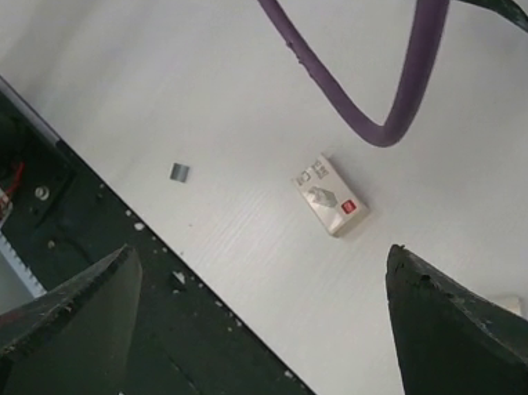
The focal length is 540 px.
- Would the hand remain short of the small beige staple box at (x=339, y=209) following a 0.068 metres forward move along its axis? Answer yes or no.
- Yes
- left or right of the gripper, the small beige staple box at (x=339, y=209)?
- Right
